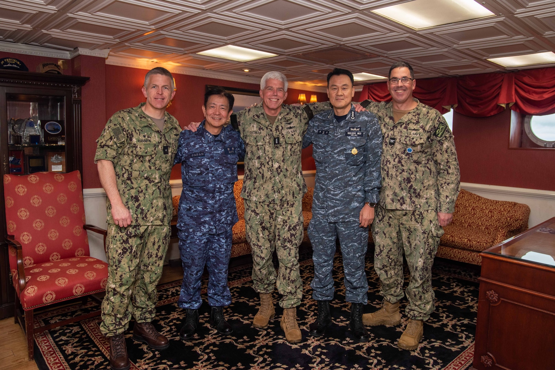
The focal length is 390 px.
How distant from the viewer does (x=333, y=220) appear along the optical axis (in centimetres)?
287

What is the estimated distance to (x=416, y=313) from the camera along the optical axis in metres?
2.88

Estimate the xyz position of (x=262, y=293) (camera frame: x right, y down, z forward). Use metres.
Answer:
(-0.12, 0.87, 3.15)

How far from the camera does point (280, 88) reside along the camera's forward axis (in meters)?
2.84

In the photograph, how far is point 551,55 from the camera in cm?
438

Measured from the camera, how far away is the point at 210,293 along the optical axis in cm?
304

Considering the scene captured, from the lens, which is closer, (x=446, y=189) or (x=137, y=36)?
(x=446, y=189)

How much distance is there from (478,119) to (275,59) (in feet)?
10.5

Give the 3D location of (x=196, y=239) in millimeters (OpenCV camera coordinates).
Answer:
(-587, 397, 2854)

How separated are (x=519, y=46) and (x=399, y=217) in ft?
7.77

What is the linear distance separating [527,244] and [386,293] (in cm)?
108

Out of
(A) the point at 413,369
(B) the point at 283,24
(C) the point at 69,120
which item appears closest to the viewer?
(A) the point at 413,369

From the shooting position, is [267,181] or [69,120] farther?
[69,120]

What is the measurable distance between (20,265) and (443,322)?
3422 mm

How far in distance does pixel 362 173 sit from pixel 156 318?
2098 millimetres

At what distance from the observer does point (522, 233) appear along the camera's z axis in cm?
290

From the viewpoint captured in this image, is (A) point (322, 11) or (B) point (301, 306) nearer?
(A) point (322, 11)

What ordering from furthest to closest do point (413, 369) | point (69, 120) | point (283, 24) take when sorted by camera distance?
point (69, 120)
point (283, 24)
point (413, 369)

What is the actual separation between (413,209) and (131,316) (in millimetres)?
2238

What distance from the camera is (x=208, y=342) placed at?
292cm

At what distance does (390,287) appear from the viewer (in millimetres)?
3109

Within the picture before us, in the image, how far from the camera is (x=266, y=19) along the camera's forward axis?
10.3 feet

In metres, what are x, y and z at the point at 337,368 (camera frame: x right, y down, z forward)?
(0.40, 1.22, 2.61)
